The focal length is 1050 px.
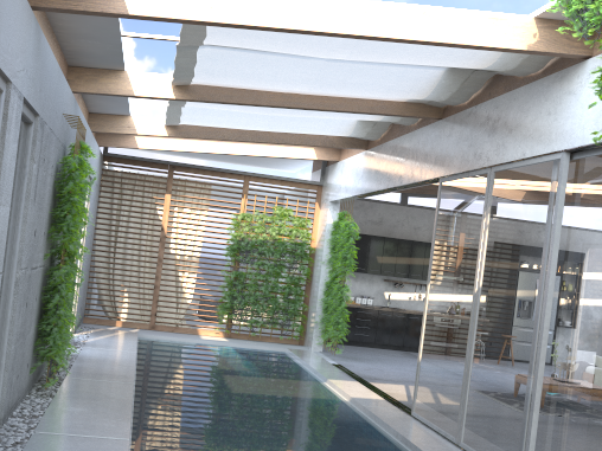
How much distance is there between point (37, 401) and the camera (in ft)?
32.4

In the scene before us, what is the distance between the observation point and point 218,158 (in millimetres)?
19809

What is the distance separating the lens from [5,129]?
22.2 ft

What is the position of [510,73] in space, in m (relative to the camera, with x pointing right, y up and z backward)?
(1.91, 1.39, -9.56)

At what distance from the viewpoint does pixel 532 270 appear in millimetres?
8684

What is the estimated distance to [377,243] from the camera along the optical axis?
2163 centimetres

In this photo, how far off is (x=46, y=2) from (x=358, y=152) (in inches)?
394

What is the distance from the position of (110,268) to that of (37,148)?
11134 millimetres

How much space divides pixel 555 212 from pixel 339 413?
443 cm

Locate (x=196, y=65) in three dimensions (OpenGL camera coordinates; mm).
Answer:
(-1016, 1560, -10461)

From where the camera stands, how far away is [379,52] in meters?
8.85

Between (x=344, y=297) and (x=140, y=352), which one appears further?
(x=344, y=297)

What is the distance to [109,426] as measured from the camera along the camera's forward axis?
899 cm

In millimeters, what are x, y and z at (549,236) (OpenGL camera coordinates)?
(2016, -85, -8417)

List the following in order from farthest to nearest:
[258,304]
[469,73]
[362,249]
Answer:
[362,249] > [258,304] > [469,73]

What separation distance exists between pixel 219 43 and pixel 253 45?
0.28 meters

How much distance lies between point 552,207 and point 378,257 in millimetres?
13247

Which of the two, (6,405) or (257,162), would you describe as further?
(257,162)

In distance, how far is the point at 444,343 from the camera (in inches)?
430

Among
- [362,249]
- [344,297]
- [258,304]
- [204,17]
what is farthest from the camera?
[362,249]

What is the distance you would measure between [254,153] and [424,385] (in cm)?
800

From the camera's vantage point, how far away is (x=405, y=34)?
7.82m
